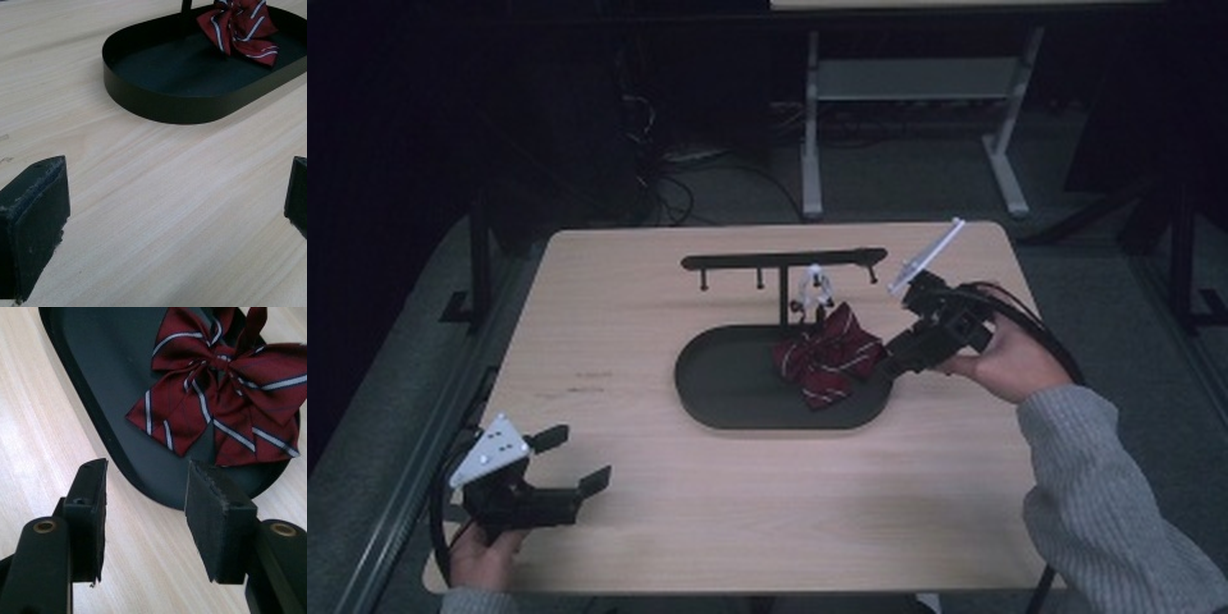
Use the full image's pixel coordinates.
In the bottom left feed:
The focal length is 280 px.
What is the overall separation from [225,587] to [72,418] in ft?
0.647

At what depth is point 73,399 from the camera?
0.865ft

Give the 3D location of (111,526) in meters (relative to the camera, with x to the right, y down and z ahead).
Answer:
(-0.036, 0.057, 0.239)

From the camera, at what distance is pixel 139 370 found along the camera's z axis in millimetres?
266

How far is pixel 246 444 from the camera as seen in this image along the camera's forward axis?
231 mm

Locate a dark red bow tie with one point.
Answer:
(225, 397)

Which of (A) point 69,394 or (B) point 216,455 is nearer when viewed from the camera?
(B) point 216,455

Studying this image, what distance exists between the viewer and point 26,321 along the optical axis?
0.929ft

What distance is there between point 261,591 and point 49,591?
4.8 centimetres

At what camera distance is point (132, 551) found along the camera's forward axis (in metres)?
0.234

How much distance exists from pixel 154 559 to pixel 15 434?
6.85 inches

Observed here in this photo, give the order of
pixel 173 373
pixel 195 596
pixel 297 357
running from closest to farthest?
pixel 297 357 → pixel 195 596 → pixel 173 373

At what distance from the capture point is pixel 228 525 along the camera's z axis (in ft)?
0.237

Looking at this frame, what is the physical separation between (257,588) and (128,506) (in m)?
0.180

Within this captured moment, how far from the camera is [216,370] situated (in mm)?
232

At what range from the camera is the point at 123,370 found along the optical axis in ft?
0.874

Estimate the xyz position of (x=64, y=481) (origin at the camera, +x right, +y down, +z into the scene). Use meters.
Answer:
(-0.082, 0.019, 0.247)

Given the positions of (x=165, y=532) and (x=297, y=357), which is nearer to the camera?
(x=297, y=357)
